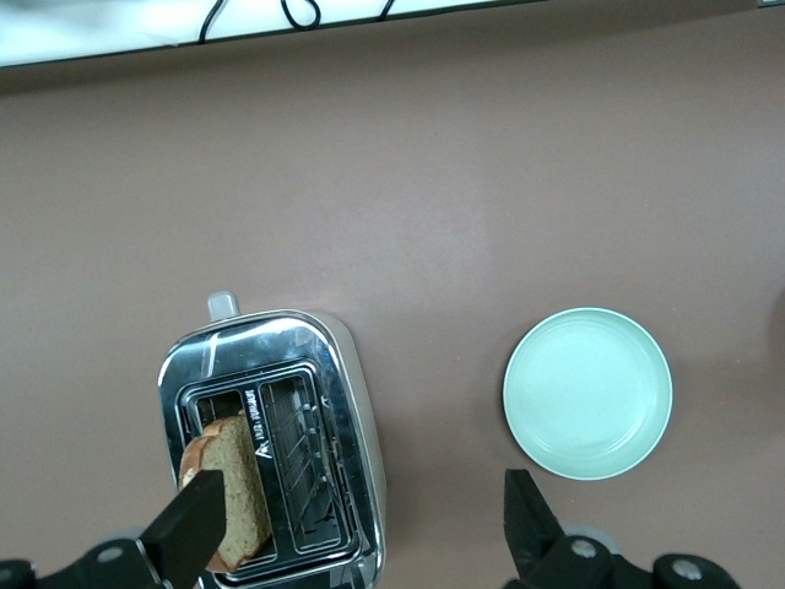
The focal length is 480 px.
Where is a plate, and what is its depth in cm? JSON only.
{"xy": [586, 379], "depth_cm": 56.3}
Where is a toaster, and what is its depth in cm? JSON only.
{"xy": [282, 368], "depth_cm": 38.2}
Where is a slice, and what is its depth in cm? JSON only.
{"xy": [222, 448], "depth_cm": 36.8}
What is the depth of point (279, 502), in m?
0.38
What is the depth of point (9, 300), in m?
0.56
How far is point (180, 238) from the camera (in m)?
0.56
